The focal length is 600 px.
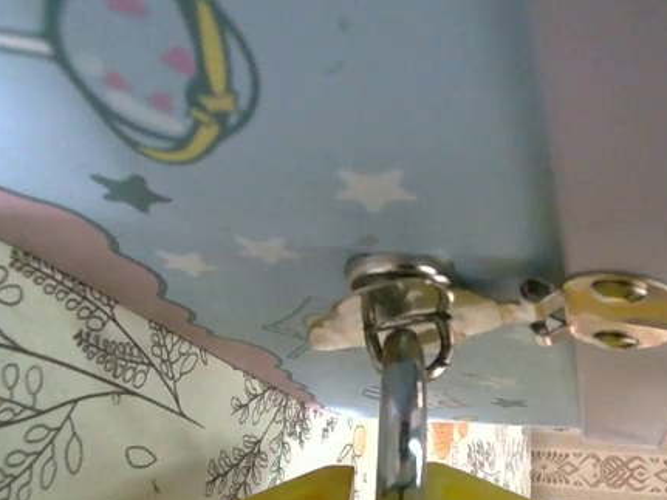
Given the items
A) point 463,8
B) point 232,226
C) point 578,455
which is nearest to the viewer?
point 463,8

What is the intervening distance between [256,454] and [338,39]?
0.096 meters

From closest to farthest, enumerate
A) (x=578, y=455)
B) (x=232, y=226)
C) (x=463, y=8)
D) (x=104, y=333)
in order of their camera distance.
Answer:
1. (x=463, y=8)
2. (x=232, y=226)
3. (x=104, y=333)
4. (x=578, y=455)

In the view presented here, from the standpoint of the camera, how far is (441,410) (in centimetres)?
12.5

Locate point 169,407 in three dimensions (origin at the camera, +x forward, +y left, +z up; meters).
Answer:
(0.094, 0.025, -0.025)

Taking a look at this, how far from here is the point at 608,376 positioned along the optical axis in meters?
0.083

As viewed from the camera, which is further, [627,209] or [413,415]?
[413,415]

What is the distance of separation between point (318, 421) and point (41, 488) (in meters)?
0.077

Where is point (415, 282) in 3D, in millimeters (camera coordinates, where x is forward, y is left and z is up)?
(62, -8, -3)

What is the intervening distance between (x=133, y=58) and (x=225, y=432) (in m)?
0.080

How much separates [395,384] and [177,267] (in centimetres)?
2.9

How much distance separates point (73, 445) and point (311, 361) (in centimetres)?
3.8

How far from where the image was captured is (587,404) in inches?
3.84

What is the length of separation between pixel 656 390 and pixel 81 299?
8.3cm

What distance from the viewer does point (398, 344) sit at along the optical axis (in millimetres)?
67

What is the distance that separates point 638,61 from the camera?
3.5cm

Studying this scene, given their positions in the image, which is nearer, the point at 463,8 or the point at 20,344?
the point at 463,8

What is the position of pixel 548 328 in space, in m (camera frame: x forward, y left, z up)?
(0.068, -0.025, -0.009)

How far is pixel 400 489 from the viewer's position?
0.071m

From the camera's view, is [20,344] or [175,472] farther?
[175,472]

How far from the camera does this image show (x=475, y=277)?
6.2 centimetres

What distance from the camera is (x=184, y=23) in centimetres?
3.8

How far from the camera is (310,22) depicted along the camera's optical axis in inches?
1.44
